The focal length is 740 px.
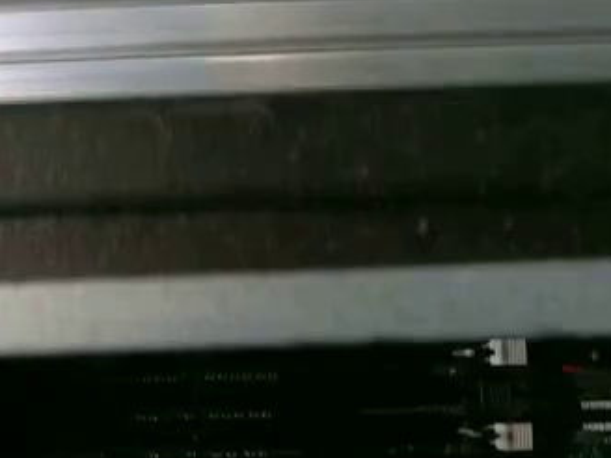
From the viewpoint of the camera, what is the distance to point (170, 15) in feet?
0.77

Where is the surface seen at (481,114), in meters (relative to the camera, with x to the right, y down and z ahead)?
(0.012, -0.008, 0.054)

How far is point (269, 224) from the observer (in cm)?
5.4

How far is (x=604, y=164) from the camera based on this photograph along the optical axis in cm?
5.5

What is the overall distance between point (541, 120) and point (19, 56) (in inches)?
8.34

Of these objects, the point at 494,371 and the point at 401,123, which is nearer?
the point at 401,123

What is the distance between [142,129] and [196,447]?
0.507 ft

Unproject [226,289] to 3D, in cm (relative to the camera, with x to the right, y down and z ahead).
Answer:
(-0.6, 0.4, 5.3)

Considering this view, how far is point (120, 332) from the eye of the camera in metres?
0.05

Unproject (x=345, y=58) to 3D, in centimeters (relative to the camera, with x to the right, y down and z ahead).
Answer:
(1.2, -5.4, 24.0)

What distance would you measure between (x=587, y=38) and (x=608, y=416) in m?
0.12

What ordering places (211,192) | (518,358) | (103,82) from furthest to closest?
(103,82)
(518,358)
(211,192)

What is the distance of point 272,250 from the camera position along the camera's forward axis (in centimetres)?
5.4

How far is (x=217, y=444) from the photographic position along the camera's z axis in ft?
0.63

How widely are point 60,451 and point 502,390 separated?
0.12 metres

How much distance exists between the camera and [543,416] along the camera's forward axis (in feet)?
0.66

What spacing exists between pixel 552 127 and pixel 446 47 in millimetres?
197

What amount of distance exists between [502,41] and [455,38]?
0.01 meters

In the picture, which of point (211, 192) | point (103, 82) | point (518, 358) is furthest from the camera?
point (103, 82)

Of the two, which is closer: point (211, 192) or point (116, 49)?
point (211, 192)

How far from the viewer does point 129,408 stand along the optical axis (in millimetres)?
192

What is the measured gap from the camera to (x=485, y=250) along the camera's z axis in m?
0.06

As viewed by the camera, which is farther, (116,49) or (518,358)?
(116,49)
